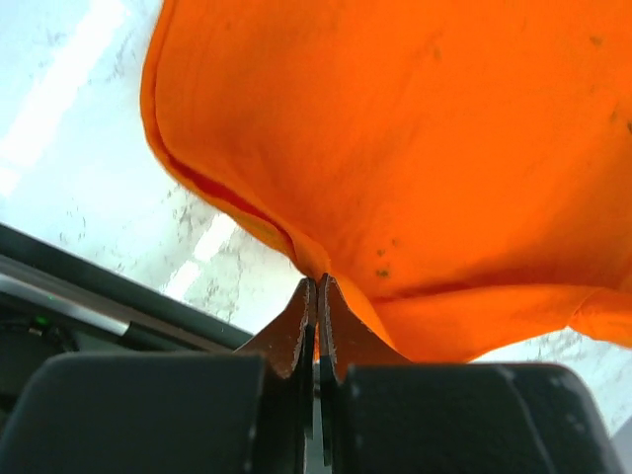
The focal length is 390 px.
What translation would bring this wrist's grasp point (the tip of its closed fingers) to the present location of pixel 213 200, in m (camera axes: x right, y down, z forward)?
(-0.065, -0.042, 0.091)

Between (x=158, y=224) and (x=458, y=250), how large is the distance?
244 mm

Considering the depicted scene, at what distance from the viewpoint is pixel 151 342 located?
275 mm

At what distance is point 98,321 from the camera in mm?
255

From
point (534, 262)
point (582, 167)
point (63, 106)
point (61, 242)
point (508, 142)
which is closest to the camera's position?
point (63, 106)

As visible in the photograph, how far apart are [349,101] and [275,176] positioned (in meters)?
0.069

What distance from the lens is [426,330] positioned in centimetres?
34.0

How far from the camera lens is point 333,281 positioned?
0.137 meters

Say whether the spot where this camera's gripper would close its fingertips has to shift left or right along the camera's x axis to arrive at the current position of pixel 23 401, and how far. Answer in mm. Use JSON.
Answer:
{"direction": "left", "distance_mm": 24}

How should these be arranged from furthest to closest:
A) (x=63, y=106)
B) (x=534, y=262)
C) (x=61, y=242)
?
(x=534, y=262) → (x=61, y=242) → (x=63, y=106)

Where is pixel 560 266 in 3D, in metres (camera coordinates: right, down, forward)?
(0.248, 0.029, 0.398)

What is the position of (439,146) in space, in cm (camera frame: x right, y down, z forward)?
(8.9, -6.9, 29.1)

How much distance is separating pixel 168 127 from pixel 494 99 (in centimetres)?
23.4

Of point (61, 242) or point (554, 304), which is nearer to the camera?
point (61, 242)

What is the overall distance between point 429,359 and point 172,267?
0.759ft

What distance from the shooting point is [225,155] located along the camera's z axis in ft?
0.788

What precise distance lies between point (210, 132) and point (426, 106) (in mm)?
150

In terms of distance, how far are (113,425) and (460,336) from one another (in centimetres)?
36.4

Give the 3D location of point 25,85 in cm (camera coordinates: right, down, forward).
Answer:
(-14.9, -7.7, 19.3)

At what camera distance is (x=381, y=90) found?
0.844 ft

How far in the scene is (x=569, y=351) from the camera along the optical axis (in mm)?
493

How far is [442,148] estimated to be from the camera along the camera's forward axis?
11.53 inches

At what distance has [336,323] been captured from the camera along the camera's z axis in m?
0.097

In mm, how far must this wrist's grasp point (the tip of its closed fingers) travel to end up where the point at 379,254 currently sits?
169

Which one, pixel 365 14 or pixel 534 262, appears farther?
pixel 534 262

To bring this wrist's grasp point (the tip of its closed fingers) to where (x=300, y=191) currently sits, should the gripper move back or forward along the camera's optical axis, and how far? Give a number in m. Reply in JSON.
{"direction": "forward", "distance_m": 0.120}
